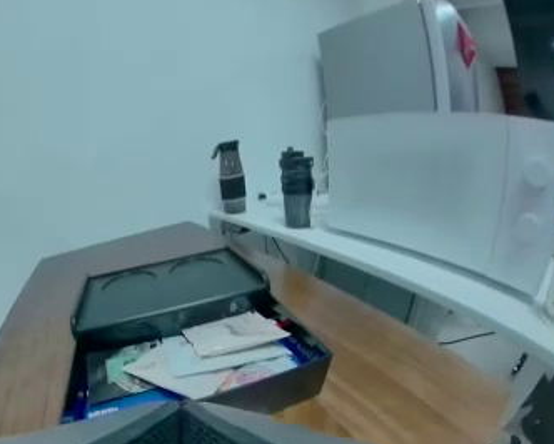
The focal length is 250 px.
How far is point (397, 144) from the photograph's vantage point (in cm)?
48.6

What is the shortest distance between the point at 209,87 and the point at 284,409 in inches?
40.92

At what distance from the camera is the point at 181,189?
0.921m

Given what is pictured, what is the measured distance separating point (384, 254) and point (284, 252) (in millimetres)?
719

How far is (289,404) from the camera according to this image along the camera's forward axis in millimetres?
206

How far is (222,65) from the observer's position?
0.955 metres

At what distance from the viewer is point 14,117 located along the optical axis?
1.688ft

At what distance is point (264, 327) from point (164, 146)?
811 millimetres

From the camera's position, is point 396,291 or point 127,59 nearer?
point 127,59

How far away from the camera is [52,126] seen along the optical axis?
1.975ft

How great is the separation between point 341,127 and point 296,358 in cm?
48.0

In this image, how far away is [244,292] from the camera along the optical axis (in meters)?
0.290

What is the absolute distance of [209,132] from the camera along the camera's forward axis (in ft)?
3.157

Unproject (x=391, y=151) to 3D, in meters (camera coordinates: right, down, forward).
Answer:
(0.216, -0.134, 0.498)

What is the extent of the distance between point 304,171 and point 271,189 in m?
0.533

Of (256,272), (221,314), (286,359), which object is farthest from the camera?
(256,272)

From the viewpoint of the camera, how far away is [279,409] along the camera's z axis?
20.0 cm

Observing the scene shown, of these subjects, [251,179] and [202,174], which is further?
[251,179]

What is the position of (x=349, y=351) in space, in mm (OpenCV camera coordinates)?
(95, 148, 290)

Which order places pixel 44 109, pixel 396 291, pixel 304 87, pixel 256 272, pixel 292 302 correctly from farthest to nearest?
pixel 304 87 → pixel 396 291 → pixel 44 109 → pixel 292 302 → pixel 256 272

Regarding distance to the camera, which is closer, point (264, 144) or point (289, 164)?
point (289, 164)

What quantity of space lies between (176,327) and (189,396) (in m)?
0.101

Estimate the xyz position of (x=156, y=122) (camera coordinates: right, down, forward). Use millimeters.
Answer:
(-399, -372, 826)
